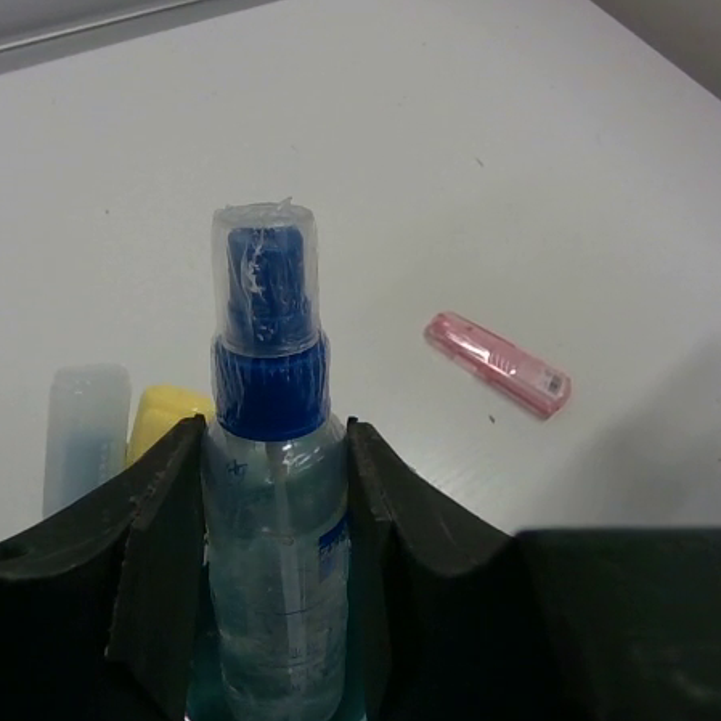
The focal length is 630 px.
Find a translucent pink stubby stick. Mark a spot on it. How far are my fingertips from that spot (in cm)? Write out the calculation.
Where the fingertips would meet: pixel (277, 439), depth ~ 14.9 cm
Translucent pink stubby stick: pixel (505, 366), depth ~ 35.0 cm
Ahead = object depth - fingertip depth = 35.0 - 14.9 = 20.1 cm
Right of the fingertips ~ 11.7 cm
Down from the fingertips ~ -1.5 cm
Distance = sqrt(ahead**2 + right**2 + down**2) = sqrt(20.1**2 + 11.7**2 + (-1.5)**2) = 23.3 cm
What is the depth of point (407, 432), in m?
0.329
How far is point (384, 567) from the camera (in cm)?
8.5
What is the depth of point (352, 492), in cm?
12.8
